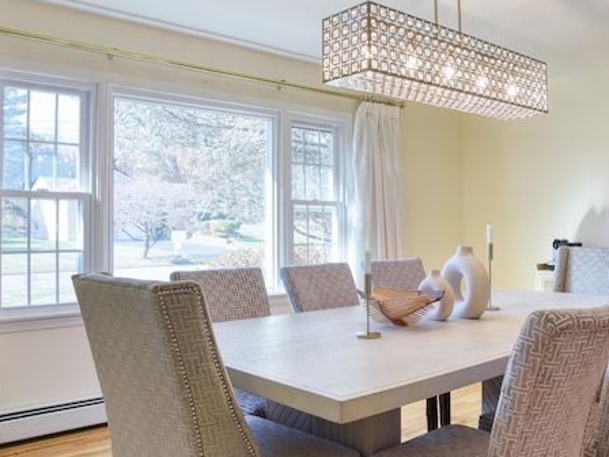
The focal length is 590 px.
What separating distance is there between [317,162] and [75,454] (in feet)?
8.64

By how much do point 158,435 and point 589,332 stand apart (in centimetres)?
102

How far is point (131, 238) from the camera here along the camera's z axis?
377 cm

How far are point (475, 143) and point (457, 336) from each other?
3907 millimetres

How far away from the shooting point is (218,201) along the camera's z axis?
4153 millimetres

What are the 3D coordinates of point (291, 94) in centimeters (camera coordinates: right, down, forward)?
(-10, -100, 442)

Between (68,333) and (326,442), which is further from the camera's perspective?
(68,333)

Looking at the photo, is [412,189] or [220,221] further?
[412,189]

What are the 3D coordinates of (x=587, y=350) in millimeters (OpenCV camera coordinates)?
(627, 269, 1299)

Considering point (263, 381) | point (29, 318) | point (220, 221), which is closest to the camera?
point (263, 381)

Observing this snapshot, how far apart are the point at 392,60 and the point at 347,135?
2410mm

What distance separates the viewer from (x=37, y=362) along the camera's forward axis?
335 centimetres

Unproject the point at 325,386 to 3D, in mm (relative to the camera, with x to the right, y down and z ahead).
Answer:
(50, 377, 1415)

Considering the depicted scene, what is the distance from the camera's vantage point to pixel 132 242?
3.77 meters

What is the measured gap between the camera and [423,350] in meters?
1.83

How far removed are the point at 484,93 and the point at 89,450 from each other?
2.67 metres

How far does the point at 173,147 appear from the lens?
3.96 meters

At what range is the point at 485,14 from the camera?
11.6 feet

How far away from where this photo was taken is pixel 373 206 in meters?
4.66

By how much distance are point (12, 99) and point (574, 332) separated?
319 cm

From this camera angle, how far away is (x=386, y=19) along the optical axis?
7.62 ft

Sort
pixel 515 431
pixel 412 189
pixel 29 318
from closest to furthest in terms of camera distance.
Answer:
1. pixel 515 431
2. pixel 29 318
3. pixel 412 189

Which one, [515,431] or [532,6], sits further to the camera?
[532,6]
